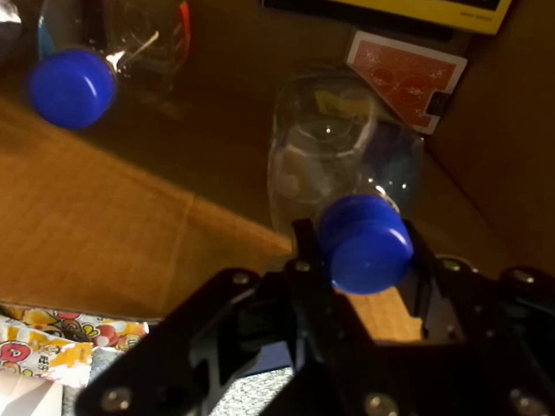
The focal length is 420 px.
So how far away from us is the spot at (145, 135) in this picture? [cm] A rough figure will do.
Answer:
It's 25 centimeters away.
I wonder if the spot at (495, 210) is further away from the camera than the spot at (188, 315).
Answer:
Yes
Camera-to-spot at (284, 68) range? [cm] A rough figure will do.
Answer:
34 centimeters, roughly.
